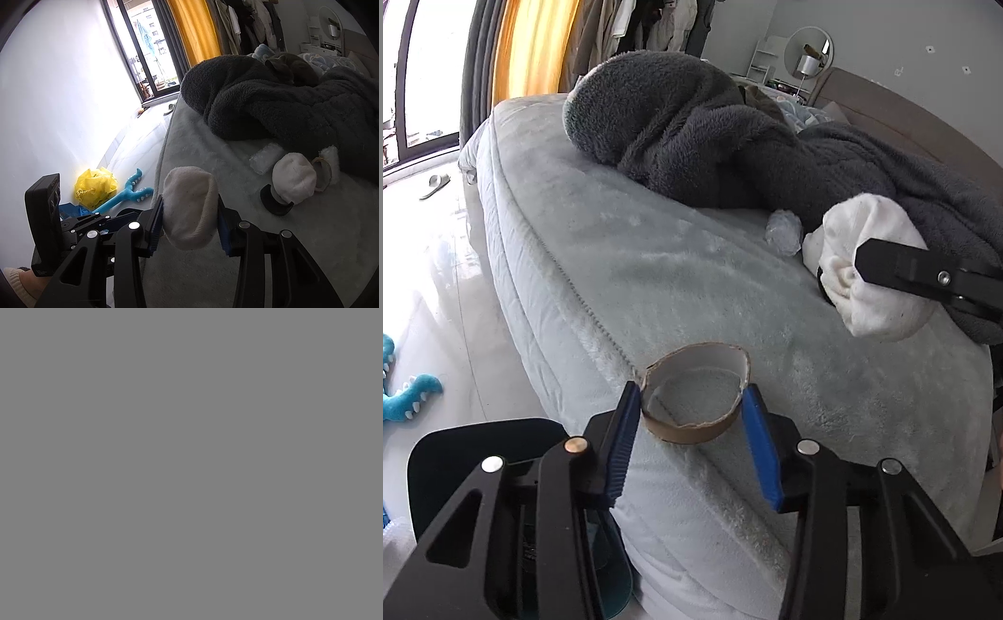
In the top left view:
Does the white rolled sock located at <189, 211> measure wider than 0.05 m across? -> Nope
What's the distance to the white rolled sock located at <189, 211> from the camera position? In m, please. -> 0.090 m
